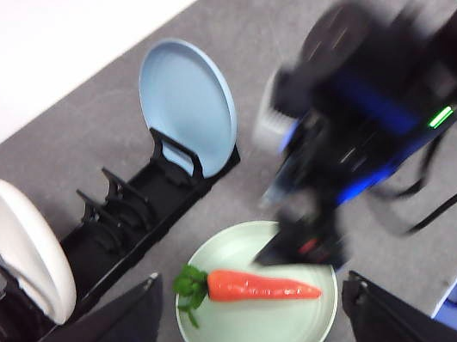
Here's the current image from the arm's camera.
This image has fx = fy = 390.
Query: what's the in-plane offset to the green plate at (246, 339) from the tool tip's line
(Unit: cm)
Result: left 0.9 centimeters, then down 24.1 centimeters
